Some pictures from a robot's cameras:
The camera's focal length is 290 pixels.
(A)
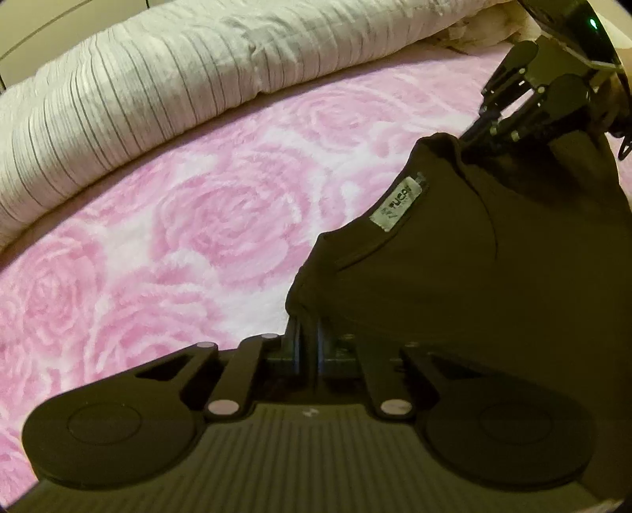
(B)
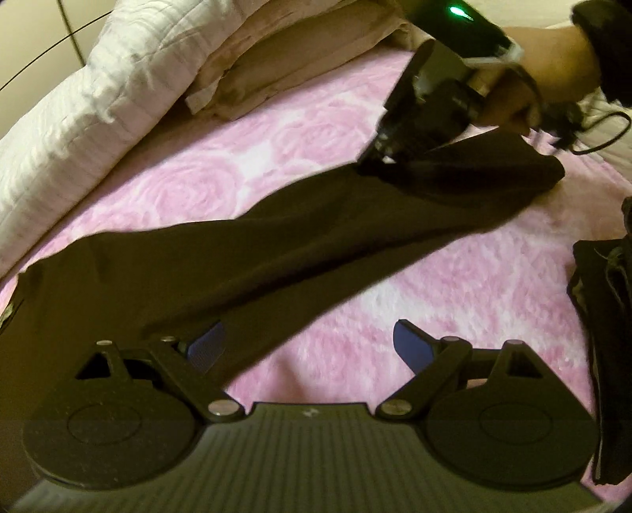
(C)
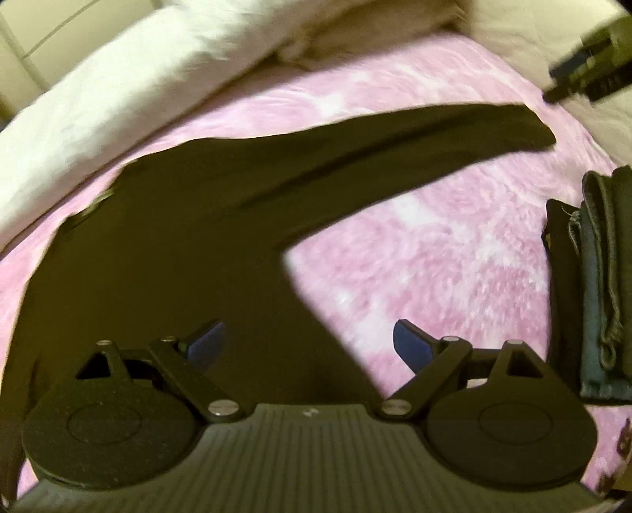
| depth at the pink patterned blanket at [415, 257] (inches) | 11.3 |
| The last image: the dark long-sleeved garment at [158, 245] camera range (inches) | 13.0 |
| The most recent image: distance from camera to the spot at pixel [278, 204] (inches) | 13.1 |
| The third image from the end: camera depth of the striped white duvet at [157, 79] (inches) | 7.5 |
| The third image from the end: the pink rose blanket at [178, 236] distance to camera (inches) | 7.6 |
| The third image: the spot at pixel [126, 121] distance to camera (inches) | 15.0 |
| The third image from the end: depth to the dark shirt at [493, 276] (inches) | 6.5 |
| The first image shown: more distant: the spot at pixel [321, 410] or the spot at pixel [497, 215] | spot at pixel [497, 215] |
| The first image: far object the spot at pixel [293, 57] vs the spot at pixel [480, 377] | spot at pixel [293, 57] |
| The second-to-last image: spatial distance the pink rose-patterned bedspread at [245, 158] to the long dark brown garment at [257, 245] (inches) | 5.3 |
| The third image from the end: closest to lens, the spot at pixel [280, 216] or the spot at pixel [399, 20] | spot at pixel [280, 216] |
